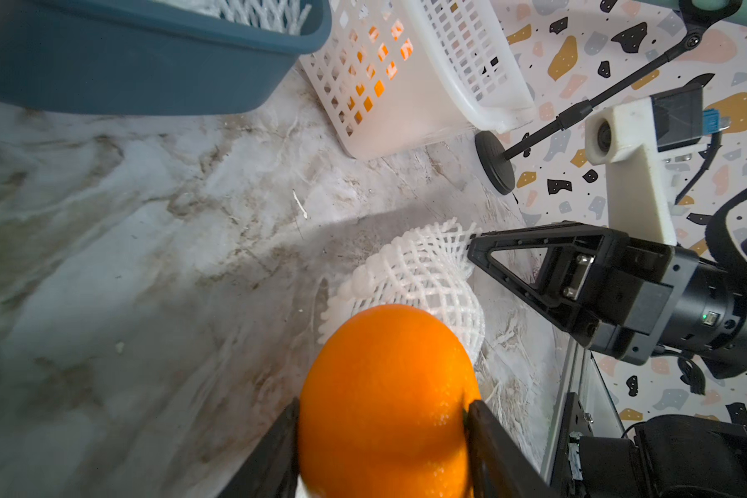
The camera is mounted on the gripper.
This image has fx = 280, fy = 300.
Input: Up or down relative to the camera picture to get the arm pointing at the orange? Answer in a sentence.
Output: Head up to aim at the orange.
